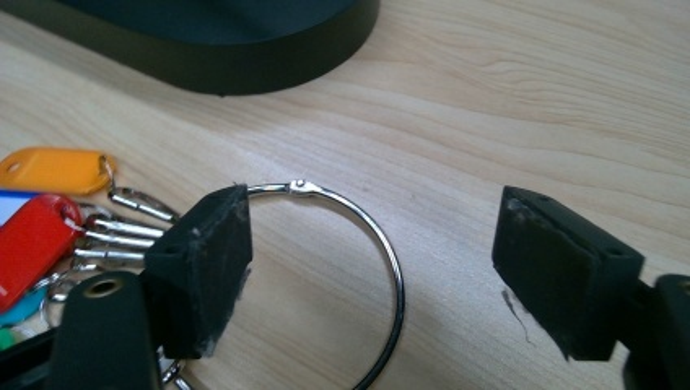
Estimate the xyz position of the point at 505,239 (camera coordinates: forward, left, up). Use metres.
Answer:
(0.095, -0.044, -0.012)

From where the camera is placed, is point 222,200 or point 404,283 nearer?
point 222,200

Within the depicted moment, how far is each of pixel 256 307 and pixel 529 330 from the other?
0.098 meters

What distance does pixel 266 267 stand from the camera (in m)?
0.133

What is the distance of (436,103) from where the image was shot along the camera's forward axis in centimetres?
17.1

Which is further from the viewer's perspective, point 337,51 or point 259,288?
point 337,51

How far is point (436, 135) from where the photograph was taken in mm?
162

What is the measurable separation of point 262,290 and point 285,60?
97 mm

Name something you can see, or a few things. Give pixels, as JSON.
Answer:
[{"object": "large metal key ring", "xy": [358, 236]}]

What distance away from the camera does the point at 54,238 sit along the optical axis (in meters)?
0.120

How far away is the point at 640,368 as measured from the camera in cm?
6.3

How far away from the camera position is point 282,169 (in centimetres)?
15.2

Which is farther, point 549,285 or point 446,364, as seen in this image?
point 446,364

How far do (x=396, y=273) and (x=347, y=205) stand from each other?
0.109 ft

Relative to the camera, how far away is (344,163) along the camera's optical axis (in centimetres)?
15.4

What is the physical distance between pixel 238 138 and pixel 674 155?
0.658 ft

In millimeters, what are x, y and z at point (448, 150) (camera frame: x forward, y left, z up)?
(159, -47, 21)

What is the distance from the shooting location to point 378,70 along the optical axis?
0.587 ft
